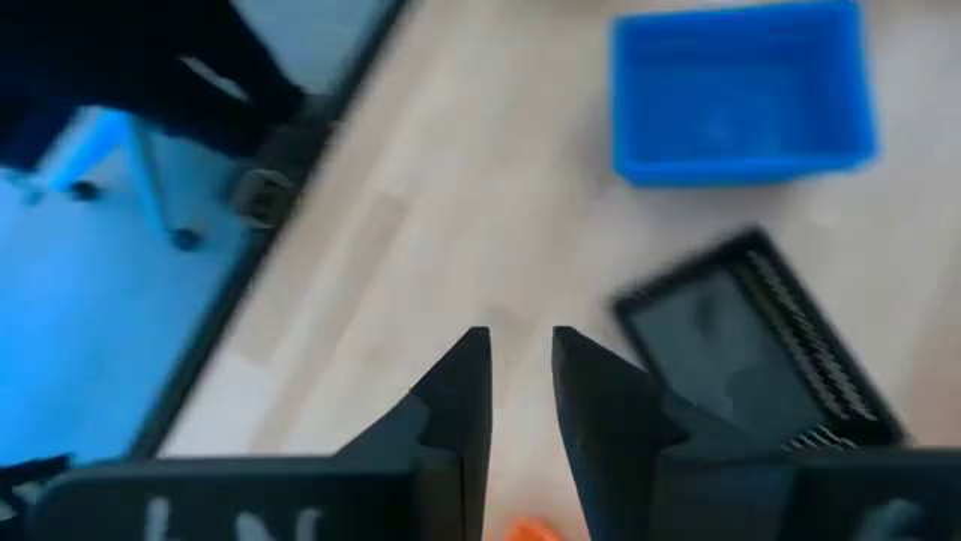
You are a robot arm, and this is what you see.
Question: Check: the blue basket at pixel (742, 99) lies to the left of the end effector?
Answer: No.

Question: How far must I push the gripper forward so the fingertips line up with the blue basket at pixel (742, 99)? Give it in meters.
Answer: 0.305 m.

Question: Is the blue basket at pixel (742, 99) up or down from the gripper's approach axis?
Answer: Up.

